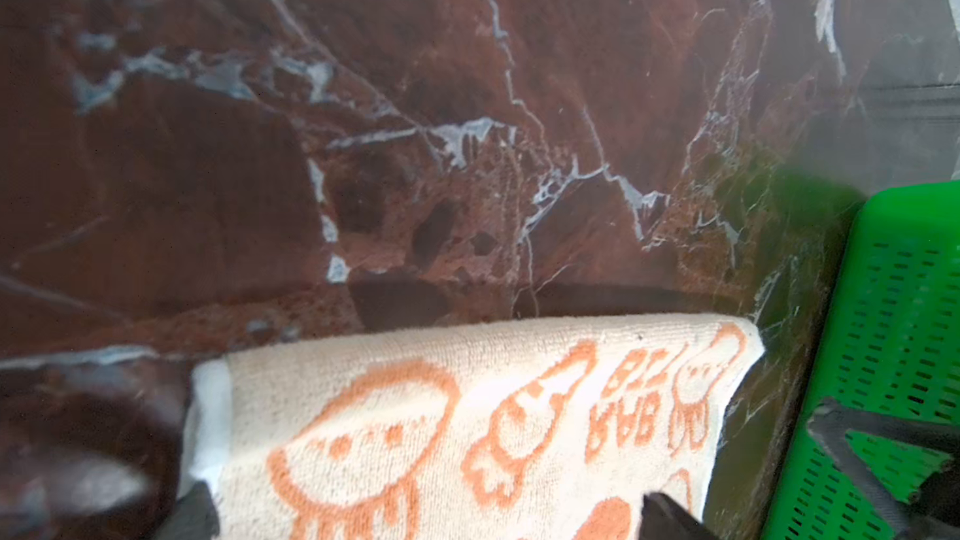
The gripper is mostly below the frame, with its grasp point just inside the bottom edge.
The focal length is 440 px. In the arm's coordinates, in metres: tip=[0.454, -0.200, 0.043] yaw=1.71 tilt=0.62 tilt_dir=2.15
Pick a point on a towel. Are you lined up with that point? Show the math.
Towel: pixel (428, 472)
Where the gripper would land if lowered straight down: (366, 457)
Gap right in the picture ~ 0.020 m
Gap up in the picture ~ -0.012 m
Picture right, in the arm's axes = (cos(yaw), sin(yaw)) = (cos(1.71), sin(1.71)) = (-0.139, 0.990)
Picture up, in the arm's axes = (-sin(yaw), cos(yaw)) = (-0.990, -0.139)
Move = gap right * picture right + gap up * picture up = 0.020 * (-0.139, 0.990) + (-0.012) * (-0.990, -0.139) = (0.009, 0.021) m
Target = tip + move = (0.454, -0.200) + (0.009, 0.021) = (0.463, -0.179) m
Distance to move = sqrt(0.009**2 + 0.021**2) = 0.023 m
Lined up (within 0.02 m)? 0.023 >= 0.02, so no
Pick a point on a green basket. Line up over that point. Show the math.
Green basket: pixel (943, 295)
Where the gripper would land if lowered straight down: (366, 457)
Gap right in the picture ~ 0.351 m
Gap up in the picture ~ 0.000 m
Picture right, in the arm's axes = (cos(yaw), sin(yaw)) = (cos(1.71), sin(1.71)) = (-0.139, 0.990)
Picture up, in the arm's axes = (-sin(yaw), cos(yaw)) = (-0.990, -0.139)
Move = gap right * picture right + gap up * picture up = 0.351 * (-0.139, 0.990) + 0.000 * (-0.990, -0.139) = (-0.049, 0.347) m
Target = tip + move = (0.454, -0.200) + (-0.049, 0.347) = (0.405, 0.147) m
Distance to move = sqrt((-0.049)**2 + 0.347**2) = 0.350 m
Lined up before the move (within 0.02 m)? 0.350 >= 0.02, so no
